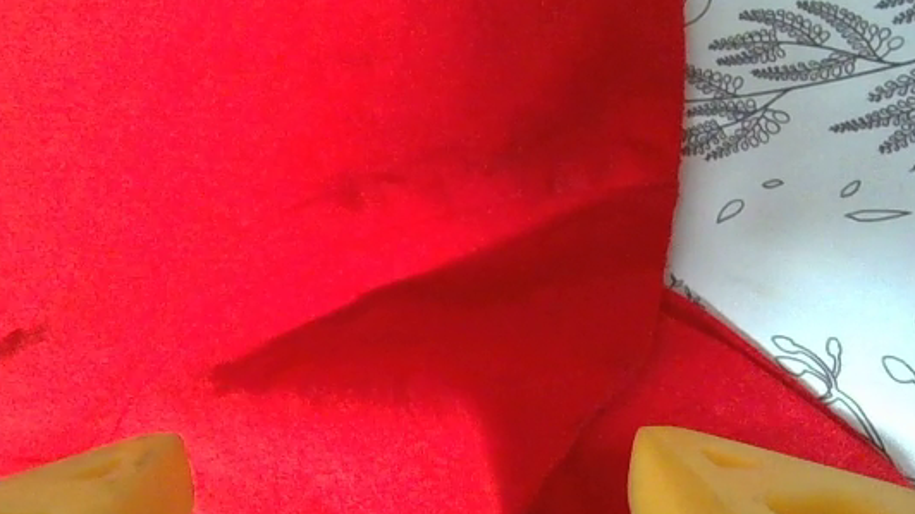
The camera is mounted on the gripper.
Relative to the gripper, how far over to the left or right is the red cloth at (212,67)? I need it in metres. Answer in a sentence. The left/right displacement of the red cloth at (212,67) relative to the tool tip is 0.053 metres to the left.
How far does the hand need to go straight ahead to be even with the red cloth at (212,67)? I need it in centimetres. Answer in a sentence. The along-axis distance from the fingertips to the red cloth at (212,67) works out to 11.6 centimetres.
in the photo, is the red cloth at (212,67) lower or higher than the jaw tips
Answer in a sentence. The red cloth at (212,67) is higher in the photo.
